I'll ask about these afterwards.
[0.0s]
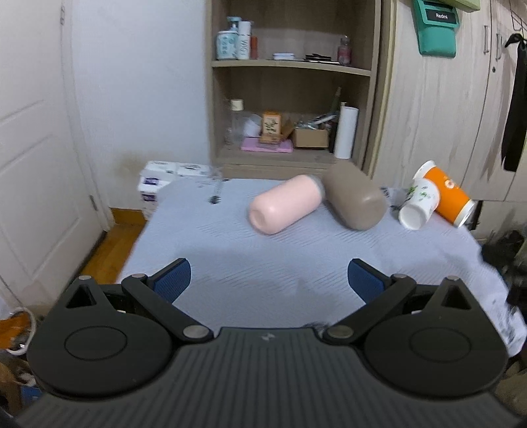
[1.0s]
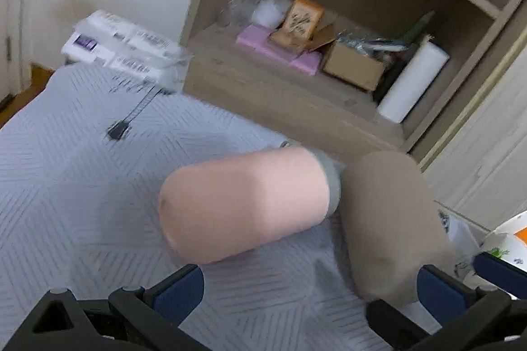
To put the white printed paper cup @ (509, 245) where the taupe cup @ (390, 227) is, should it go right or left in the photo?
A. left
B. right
A
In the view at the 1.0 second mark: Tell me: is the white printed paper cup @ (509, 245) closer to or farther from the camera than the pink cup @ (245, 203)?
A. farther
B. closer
A
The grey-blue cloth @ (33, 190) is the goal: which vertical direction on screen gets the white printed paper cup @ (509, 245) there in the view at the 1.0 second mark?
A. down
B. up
B
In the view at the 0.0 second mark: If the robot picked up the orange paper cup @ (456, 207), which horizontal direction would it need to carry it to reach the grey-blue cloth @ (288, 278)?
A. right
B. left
B
